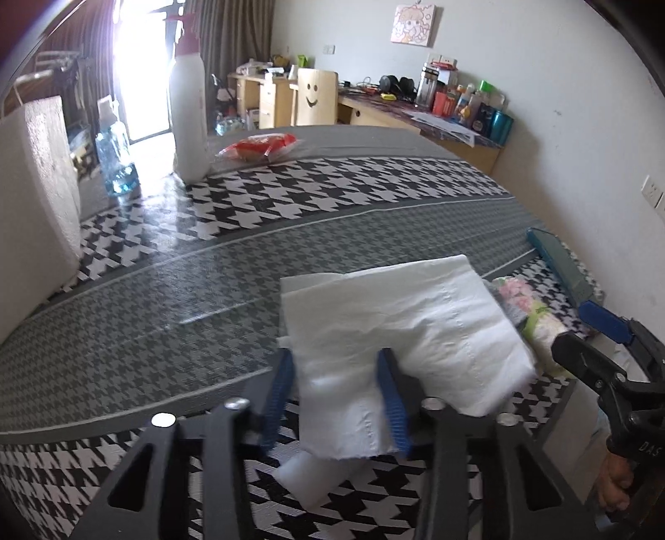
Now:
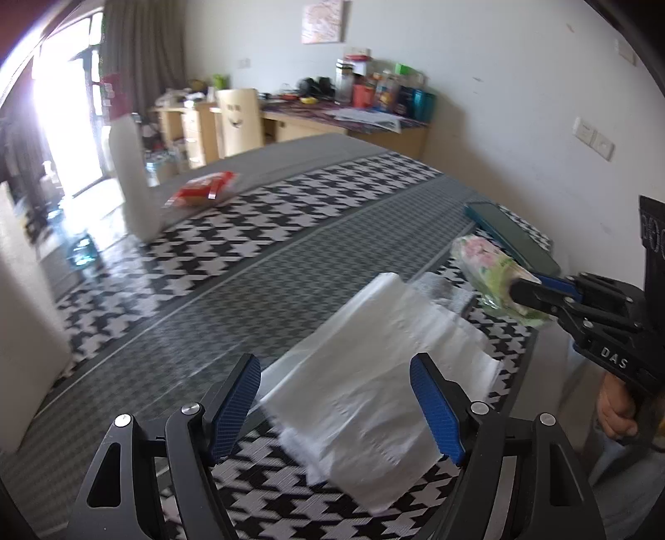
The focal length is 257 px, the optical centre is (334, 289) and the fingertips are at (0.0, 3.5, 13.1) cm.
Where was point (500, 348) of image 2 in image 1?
[536, 390]
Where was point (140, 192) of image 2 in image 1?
[194, 132]
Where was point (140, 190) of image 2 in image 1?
[194, 131]
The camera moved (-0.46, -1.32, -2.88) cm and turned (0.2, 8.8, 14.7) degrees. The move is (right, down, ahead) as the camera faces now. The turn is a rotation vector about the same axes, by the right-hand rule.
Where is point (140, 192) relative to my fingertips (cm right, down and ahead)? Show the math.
Same point in image 1: (194, 132)
Lens distortion: noticeable, but triangulation still works here
Corrected for the turn = (194, 132) rotated by (-0.2, -8.8, -14.7) degrees = (97, 166)
Disparity in x = 97 - 140 = -43 px
Pixels from centre = 97 - 334 = -237 px
Depth = (focal length × move right - pixels from centre × move ahead) / disparity = (257 × (-0.46) - (-237) × (-2.88)) / (-43) = (-118.22 - 682.56) / (-43) = -800.78 / (-43) = 18.6 cm
Right of the camera ≈ -19.2 cm
Down from the camera ≈ -9.6 cm
Offset = (right, down, depth) - fingertips = (-19.2, -9.6, 18.6) - (0.0, 3.5, 13.1) = (-19.2, -13.1, 5.5) cm
Is that point where the fingertips would close? no
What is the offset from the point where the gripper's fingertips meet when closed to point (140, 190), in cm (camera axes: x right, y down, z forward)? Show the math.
Same point in image 1: (194, 131)
Lens distortion: too large to triangulate
Depth by eye ≈ 19.2 cm
Right of the camera ≈ -19.9 cm
Down from the camera ≈ -10.1 cm
Offset = (right, down, depth) - fingertips = (-19.9, -10.1, 19.2) - (0.0, 3.5, 13.1) = (-19.9, -13.6, 6.1) cm
Is that point where the fingertips would close? no
